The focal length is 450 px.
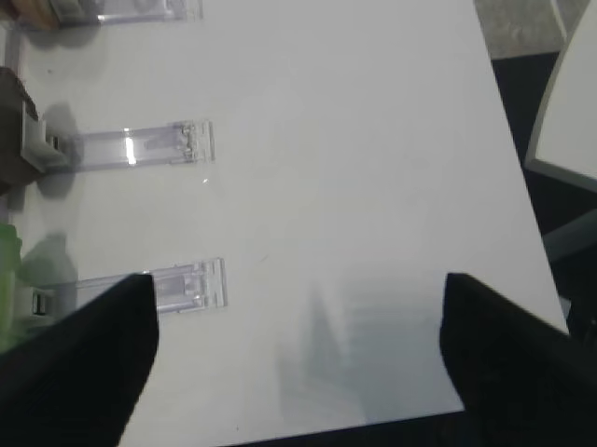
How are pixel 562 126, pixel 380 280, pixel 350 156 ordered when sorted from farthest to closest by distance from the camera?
pixel 562 126 > pixel 350 156 > pixel 380 280

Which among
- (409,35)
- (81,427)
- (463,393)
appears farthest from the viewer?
(409,35)

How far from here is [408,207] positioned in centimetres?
39.0

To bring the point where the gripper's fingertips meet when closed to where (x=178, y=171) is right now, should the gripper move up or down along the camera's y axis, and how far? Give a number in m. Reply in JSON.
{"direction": "up", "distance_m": 0.057}

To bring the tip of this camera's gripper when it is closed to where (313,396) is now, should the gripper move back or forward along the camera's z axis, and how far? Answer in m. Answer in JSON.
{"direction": "forward", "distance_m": 0.219}

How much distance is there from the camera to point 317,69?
0.426m

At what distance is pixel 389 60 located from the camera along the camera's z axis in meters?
0.432

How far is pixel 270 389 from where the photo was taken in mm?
341

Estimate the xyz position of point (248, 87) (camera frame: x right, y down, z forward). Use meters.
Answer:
(-0.048, -0.112, 0.418)

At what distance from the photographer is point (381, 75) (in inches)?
16.81

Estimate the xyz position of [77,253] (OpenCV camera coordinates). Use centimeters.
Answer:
(-17.8, 3.6, 36.6)

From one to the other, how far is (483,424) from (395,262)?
0.912 ft

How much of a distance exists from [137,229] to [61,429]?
31.3 cm

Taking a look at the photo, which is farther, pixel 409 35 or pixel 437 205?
pixel 409 35

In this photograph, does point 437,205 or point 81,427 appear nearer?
point 81,427

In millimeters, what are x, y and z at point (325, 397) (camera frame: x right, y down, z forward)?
(18, 140, 341)

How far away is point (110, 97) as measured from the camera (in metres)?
0.408

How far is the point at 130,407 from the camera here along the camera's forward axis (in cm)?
10.6

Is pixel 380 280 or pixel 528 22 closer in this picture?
pixel 380 280

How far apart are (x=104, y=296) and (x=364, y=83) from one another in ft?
1.193

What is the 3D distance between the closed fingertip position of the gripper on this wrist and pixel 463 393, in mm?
45

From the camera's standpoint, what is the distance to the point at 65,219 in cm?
37.4

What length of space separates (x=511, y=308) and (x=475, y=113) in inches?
14.11

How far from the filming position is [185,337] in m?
0.350

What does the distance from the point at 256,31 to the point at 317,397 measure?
1.077ft

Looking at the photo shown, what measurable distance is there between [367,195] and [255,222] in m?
0.099

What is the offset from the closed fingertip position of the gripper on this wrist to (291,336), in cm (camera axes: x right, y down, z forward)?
(-0.7, 7.4, 23.1)
